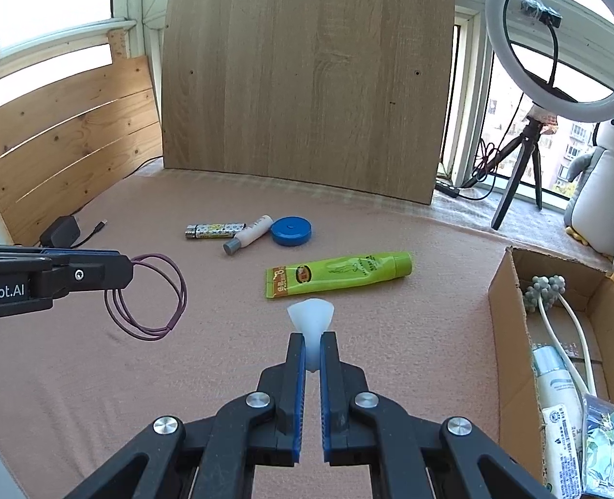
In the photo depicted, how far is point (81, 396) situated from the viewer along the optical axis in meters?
0.190

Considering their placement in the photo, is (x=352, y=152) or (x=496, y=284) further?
(x=352, y=152)

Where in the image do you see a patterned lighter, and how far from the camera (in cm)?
(216,231), 37.4 cm

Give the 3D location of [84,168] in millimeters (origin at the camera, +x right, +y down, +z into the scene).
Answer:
(-457, -173, 472)

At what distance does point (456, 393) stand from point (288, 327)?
0.161m

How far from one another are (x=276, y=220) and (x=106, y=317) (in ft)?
0.797

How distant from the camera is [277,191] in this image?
0.481 metres

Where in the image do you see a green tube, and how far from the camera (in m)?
(339,272), 0.306 m

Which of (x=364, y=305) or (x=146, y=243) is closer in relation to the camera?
(x=364, y=305)

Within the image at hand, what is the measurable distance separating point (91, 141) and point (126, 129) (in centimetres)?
10.2

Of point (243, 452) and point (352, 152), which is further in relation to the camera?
point (352, 152)

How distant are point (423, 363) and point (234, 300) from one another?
0.627 ft

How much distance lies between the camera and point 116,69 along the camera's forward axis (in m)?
0.470

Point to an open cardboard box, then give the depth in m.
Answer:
[504, 311], 0.230 m

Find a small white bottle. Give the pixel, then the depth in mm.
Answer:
(248, 234), 357 mm

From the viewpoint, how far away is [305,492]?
14.9 centimetres

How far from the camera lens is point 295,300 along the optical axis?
0.293 meters

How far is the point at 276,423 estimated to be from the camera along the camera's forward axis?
0.067 m

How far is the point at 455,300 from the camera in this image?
287 mm

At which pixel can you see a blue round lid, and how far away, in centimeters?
(291,231), 36.5 centimeters

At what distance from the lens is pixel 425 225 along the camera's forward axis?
399mm

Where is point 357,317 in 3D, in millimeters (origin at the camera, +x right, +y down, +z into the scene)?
(48, 64, 274)
